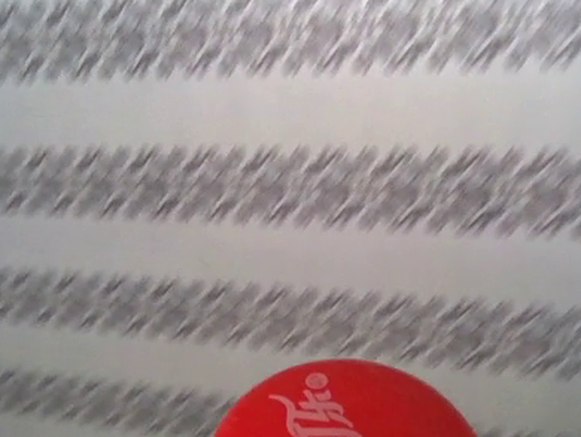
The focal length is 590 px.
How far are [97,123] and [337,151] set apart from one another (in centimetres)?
23.6

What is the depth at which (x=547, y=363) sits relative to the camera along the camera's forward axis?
0.50 metres

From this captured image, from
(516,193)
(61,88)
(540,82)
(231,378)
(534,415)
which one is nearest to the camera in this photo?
(540,82)

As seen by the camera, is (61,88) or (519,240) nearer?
(519,240)

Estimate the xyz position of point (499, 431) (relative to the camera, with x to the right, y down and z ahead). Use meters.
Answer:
(0.201, 0.204, 0.537)

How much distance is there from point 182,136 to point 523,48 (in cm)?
30.2

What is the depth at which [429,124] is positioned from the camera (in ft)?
1.56

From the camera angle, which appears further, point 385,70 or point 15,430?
point 15,430

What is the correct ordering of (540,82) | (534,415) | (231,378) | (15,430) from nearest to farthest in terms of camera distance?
1. (540,82)
2. (534,415)
3. (231,378)
4. (15,430)

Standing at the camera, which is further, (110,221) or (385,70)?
(110,221)

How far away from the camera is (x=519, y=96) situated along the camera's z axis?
444 mm

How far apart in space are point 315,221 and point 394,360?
15.5 centimetres

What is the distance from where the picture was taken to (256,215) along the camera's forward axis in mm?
553

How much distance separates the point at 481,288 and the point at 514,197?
0.284 feet

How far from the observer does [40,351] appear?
0.70 meters

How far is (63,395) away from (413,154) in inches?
20.35

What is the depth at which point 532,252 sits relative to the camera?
0.48m

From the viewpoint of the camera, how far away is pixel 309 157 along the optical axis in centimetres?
51.8

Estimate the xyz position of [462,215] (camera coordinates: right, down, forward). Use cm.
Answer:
(14.6, -0.3, 48.7)

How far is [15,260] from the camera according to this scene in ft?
2.20

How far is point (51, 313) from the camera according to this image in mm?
679

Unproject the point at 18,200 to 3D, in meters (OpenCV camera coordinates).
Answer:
(-0.285, -0.018, 0.640)

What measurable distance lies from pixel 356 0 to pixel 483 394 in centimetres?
36.5
